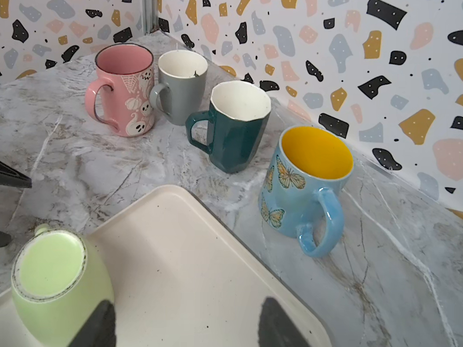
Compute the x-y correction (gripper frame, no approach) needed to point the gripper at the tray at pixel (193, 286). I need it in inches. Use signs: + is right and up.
[0.3, -7.8]
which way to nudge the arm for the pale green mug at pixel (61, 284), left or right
left
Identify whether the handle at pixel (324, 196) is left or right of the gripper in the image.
right
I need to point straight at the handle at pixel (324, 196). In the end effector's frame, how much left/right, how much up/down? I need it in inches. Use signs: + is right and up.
[5.8, -3.8]
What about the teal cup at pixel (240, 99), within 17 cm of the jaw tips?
no
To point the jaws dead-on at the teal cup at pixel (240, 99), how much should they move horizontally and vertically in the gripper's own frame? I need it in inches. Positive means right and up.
[3.2, -2.1]
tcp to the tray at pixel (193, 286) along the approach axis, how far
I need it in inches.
6.8
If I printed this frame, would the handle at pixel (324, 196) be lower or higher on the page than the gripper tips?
higher
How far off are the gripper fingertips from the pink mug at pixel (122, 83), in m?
0.364
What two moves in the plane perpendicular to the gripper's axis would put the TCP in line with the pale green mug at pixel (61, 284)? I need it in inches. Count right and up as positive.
[-3.8, -4.3]
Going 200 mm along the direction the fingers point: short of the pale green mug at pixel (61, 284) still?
no
